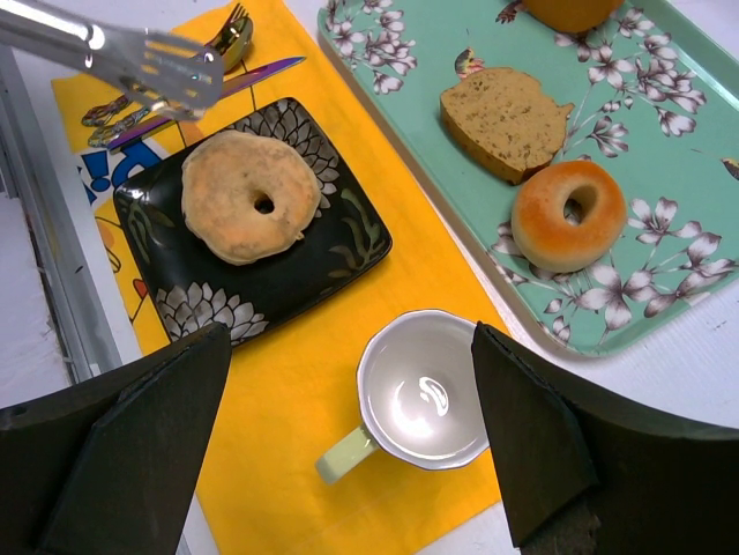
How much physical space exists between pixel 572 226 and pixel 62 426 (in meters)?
0.35

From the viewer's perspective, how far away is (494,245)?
38.4 centimetres

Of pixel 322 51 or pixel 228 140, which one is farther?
pixel 322 51

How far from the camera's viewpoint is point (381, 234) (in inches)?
14.45

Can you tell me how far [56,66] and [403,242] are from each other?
1.421 feet

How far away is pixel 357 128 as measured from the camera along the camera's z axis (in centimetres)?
42.9

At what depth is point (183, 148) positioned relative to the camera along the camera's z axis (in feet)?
1.45

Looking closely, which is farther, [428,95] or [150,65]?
[428,95]

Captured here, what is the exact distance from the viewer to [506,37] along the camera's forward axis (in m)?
0.46

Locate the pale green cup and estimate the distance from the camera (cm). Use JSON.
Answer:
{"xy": [422, 387], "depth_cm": 33.6}

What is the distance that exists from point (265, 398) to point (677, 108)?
0.45 metres

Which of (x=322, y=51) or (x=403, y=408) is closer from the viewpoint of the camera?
(x=403, y=408)

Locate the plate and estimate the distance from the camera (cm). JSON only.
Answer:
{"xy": [335, 249], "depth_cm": 38.1}

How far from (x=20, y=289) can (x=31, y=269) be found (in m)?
0.02

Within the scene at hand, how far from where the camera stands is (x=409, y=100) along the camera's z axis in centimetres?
44.0

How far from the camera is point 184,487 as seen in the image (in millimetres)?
111

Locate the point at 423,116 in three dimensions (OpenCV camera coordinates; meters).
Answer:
(0.051, -0.161, 0.433)

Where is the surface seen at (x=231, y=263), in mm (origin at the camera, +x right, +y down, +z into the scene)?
(-113, -17, 370)

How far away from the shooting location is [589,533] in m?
0.08
